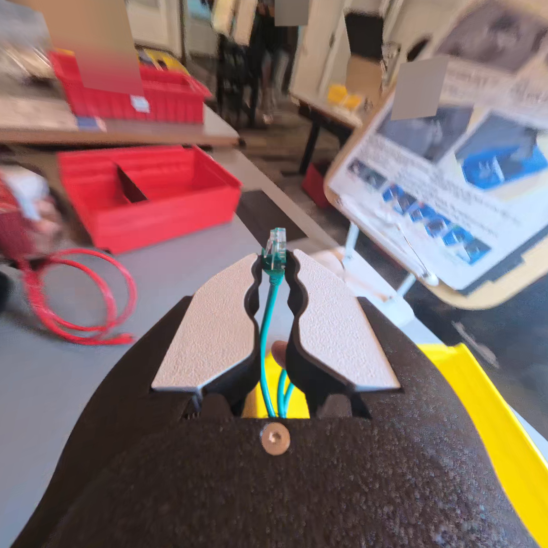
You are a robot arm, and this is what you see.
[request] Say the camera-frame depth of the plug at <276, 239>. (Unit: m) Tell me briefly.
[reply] Depth: 0.131 m.
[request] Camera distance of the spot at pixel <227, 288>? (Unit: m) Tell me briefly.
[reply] Approximately 0.100 m.
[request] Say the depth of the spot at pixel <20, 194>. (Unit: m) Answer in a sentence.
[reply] That's 0.196 m.
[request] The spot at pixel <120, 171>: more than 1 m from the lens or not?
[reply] nope
